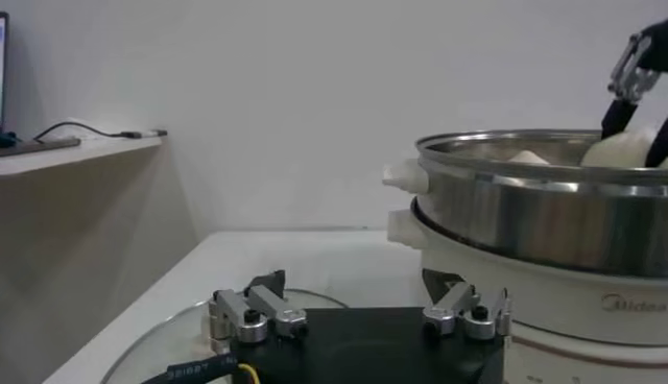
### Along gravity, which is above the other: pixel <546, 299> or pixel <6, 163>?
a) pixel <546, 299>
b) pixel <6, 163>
b

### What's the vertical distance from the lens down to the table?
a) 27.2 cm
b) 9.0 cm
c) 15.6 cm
a

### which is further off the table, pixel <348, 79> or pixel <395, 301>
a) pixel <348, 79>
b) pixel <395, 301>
a

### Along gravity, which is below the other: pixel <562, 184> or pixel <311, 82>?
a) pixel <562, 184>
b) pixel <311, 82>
a

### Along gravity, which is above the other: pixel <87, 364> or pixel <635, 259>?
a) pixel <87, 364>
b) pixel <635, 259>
b

